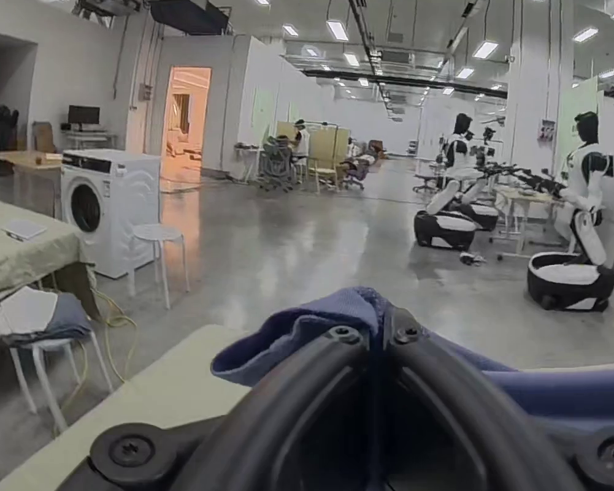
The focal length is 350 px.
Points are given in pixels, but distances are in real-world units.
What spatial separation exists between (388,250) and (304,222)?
143.2 cm

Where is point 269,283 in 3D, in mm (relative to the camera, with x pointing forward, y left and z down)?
(2765, 296, 302)

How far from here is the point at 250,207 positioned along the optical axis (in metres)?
5.292

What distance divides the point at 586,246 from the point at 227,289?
275.0cm

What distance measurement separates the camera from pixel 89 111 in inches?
234.86

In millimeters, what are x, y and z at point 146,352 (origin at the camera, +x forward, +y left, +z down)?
(1674, 825, 576)

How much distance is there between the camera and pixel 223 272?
2876 millimetres

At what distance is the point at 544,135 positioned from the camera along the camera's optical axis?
4783 mm

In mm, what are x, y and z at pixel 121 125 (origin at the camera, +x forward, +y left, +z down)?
(6610, 4068, -2272)

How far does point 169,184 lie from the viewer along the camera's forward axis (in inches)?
244.56

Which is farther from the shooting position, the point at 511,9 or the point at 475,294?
the point at 511,9

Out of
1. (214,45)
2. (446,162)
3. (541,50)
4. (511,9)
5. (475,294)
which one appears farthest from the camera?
(214,45)

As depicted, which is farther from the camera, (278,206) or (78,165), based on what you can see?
(278,206)

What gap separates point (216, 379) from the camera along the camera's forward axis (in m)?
0.922

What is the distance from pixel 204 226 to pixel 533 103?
5.577 meters

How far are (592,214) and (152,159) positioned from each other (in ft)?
11.220

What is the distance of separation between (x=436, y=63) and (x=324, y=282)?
7320mm

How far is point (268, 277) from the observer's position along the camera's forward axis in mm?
2862

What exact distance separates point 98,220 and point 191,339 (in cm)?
164.5

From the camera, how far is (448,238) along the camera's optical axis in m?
3.666

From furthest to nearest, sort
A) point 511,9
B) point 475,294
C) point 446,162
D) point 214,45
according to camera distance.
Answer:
point 214,45, point 511,9, point 446,162, point 475,294

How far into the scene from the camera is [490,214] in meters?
4.541

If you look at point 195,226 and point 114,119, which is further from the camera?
point 114,119
